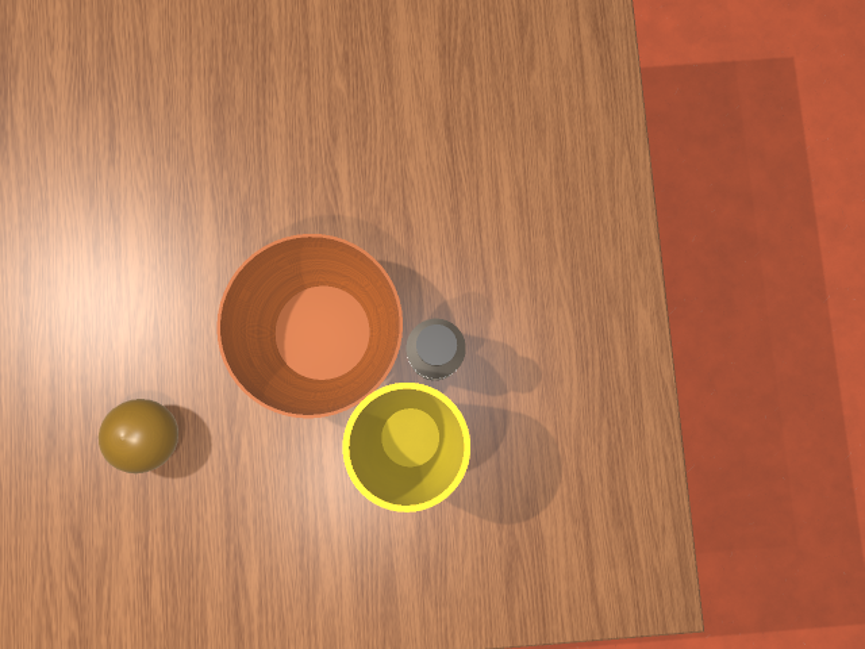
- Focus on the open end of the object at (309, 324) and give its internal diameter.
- About 142 mm
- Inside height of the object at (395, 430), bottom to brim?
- About 111 mm
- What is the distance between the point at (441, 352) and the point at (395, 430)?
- About 125 mm
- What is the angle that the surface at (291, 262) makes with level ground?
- About 65°
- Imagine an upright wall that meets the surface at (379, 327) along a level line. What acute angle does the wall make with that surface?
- About 30°
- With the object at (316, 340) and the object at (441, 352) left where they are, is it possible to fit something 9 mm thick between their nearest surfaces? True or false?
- False
